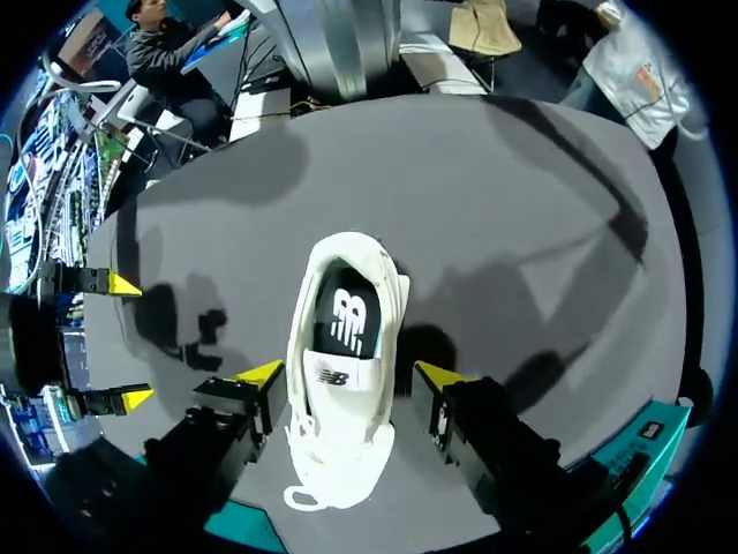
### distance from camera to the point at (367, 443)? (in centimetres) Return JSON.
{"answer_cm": 15.8}

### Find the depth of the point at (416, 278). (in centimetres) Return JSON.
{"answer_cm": 25.7}

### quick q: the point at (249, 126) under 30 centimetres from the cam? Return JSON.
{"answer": false}

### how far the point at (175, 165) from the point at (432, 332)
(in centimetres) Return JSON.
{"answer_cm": 202.7}

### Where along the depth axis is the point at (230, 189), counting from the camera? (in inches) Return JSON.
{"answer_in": 12.2}

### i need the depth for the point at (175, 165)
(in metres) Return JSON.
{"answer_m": 1.304}

